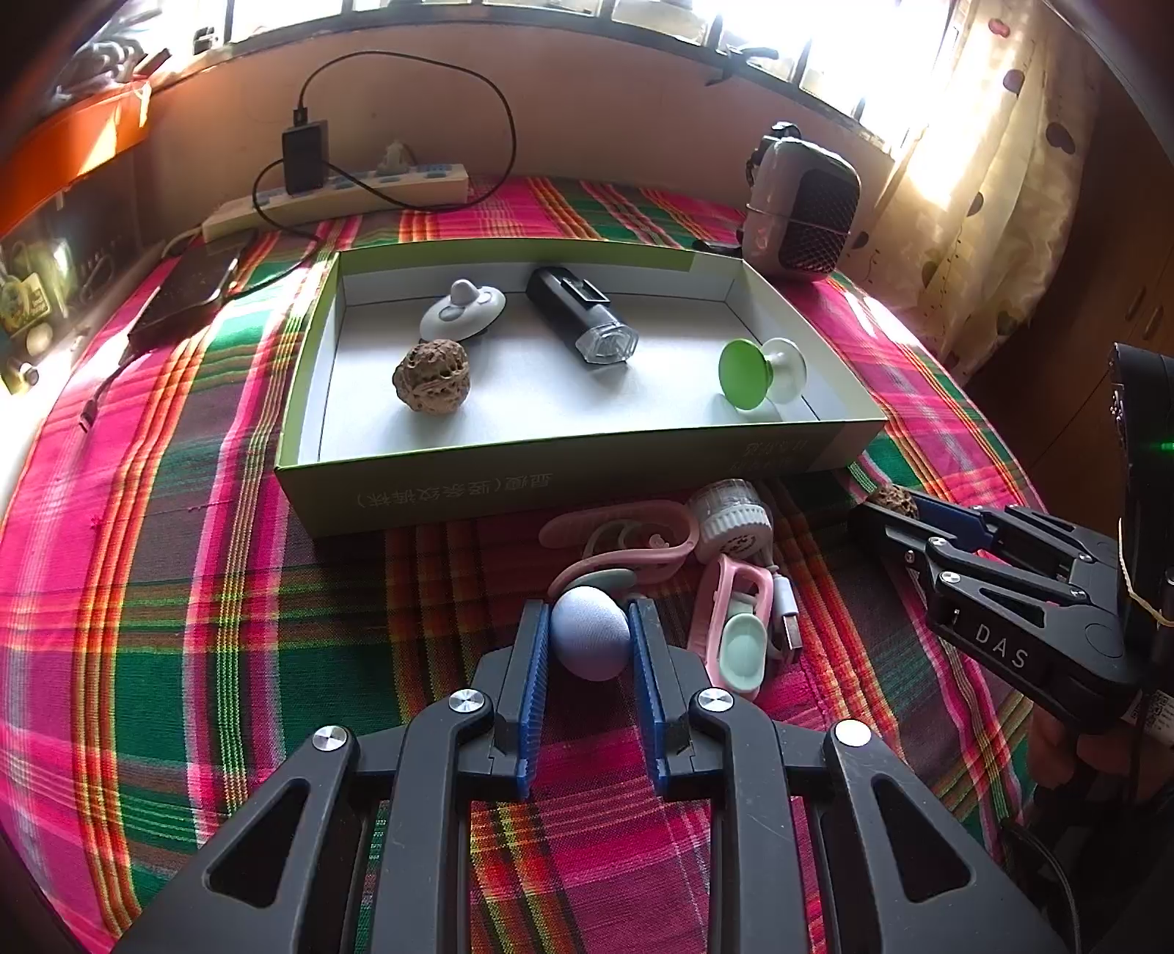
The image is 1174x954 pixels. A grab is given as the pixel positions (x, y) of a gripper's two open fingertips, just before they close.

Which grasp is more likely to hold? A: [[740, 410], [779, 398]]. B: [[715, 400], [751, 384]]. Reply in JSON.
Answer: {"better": "B", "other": "blocked"}

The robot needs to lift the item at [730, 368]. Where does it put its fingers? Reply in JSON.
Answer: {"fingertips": [[697, 360], [771, 426]]}

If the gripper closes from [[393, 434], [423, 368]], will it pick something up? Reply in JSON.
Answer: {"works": true}

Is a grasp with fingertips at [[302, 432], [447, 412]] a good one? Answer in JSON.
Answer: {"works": false, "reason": "finger_hits_object"}

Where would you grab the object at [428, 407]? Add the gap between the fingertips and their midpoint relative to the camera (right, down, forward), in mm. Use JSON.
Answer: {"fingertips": [[361, 410], [504, 393]], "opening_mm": 57, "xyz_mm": [-60, -38, 165]}

